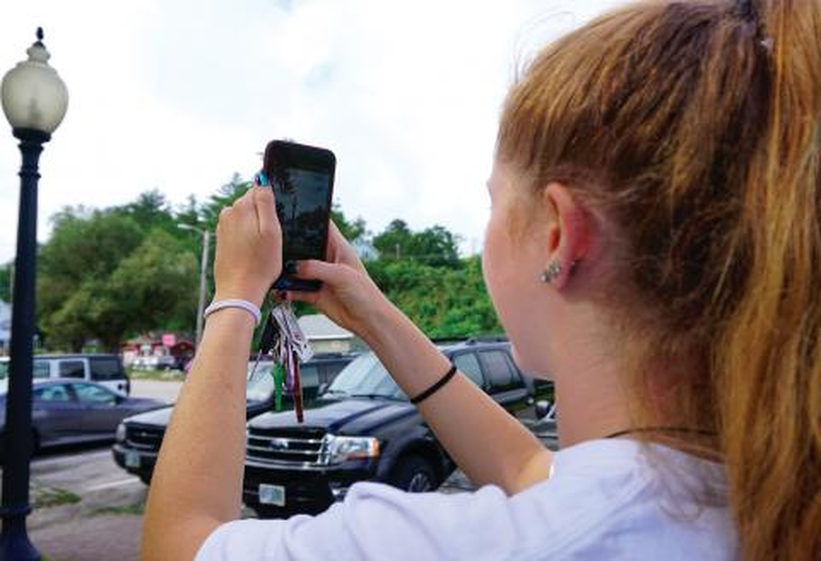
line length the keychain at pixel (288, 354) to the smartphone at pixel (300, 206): 14 centimetres
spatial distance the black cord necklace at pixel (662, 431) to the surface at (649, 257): 12 centimetres
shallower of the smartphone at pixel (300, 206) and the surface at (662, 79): the surface at (662, 79)
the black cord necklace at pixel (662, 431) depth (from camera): 76 centimetres
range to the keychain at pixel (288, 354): 105 centimetres
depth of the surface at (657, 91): 76 centimetres
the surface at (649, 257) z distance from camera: 77 centimetres
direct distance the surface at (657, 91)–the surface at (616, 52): 4 centimetres
